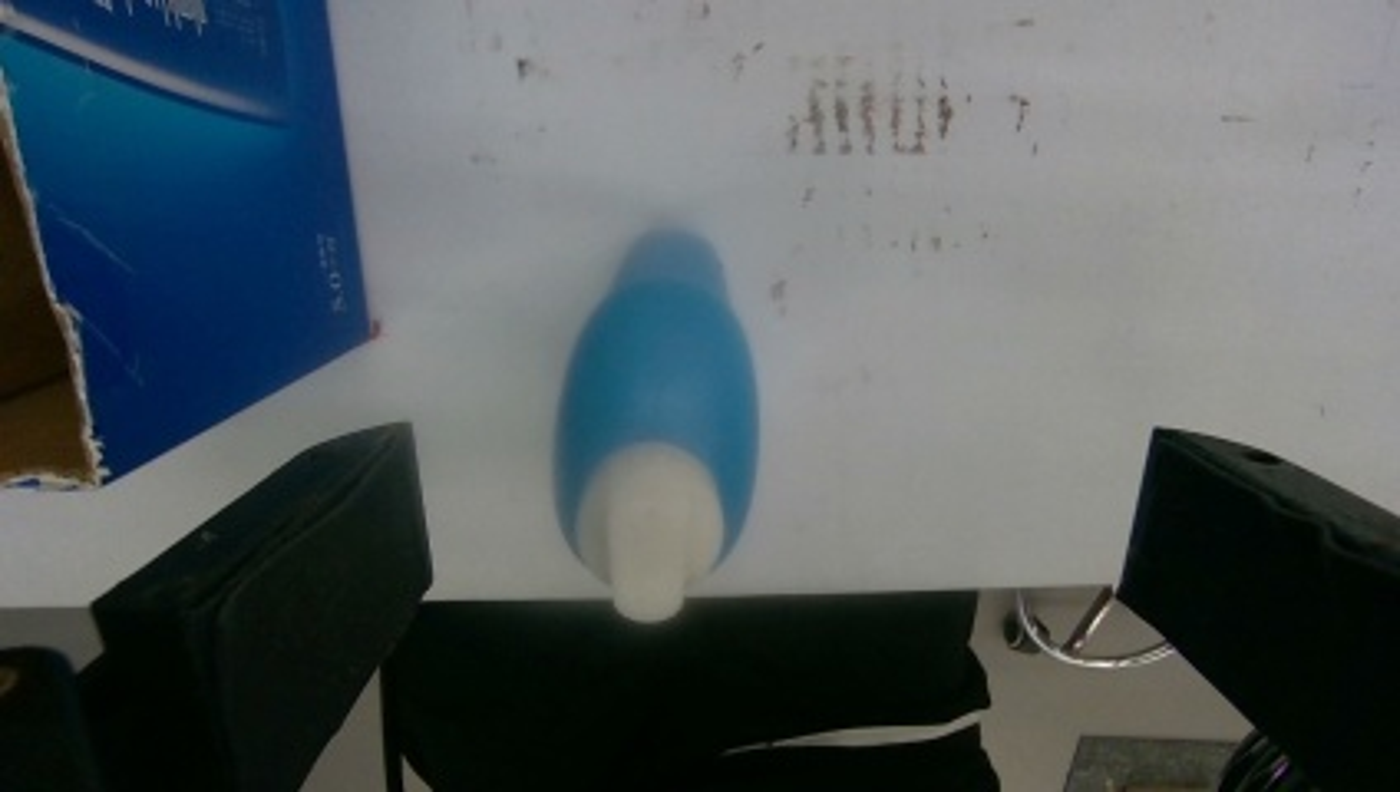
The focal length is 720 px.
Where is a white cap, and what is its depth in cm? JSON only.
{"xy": [648, 513], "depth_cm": 15.5}
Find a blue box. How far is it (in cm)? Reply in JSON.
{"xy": [183, 295], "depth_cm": 20.5}
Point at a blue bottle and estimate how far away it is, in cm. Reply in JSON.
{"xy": [658, 404], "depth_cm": 17.2}
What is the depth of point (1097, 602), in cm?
106.3
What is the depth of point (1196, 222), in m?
0.33
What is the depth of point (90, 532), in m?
0.36
